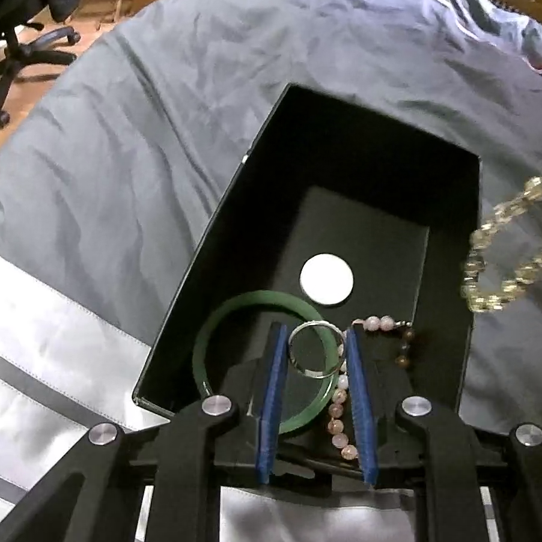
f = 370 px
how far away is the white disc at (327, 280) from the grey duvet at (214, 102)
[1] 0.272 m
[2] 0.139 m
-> 2
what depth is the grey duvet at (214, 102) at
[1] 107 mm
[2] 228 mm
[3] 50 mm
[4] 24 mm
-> 2
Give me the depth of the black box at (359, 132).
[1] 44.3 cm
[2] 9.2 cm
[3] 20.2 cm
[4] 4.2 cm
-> 3
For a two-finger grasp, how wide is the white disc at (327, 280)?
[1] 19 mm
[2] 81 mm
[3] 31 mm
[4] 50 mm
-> 3
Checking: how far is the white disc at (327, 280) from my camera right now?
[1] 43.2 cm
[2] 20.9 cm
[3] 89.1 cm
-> 2
